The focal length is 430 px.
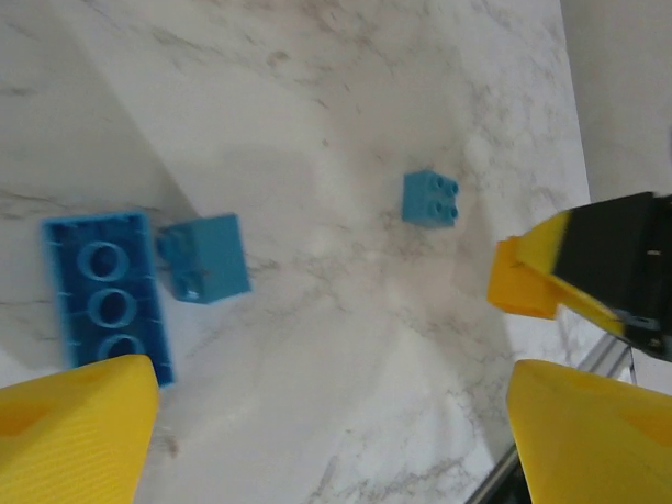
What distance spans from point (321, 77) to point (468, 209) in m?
0.158

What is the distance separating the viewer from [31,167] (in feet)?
0.481

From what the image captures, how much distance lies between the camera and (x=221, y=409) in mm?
190

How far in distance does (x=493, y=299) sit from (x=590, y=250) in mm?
66

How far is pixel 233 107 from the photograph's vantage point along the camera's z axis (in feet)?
0.658

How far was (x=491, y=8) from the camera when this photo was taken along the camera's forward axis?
0.372 metres

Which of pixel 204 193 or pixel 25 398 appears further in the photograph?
pixel 204 193

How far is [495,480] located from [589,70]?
1.550 feet

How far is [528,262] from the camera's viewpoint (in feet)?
0.790

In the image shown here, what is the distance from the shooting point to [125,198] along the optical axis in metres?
0.167

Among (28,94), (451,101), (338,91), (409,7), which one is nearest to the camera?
(28,94)

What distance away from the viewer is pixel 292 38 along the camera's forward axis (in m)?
0.226

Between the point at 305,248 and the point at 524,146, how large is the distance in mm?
277

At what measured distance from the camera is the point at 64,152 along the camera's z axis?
0.153 metres

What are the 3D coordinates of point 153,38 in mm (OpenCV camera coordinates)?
(-77, -90, 177)

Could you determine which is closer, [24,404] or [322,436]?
[24,404]

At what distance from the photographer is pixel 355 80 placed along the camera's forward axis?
0.256 m

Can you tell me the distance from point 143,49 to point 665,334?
0.843ft

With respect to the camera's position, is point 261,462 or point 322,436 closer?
point 261,462

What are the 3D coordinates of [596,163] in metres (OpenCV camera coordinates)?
(0.326, -0.111, 0.538)

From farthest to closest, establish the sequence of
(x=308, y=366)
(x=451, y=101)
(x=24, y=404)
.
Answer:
1. (x=451, y=101)
2. (x=308, y=366)
3. (x=24, y=404)

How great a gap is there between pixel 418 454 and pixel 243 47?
26.0cm

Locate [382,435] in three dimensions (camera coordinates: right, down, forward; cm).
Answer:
(2.8, 10.9, 25.7)
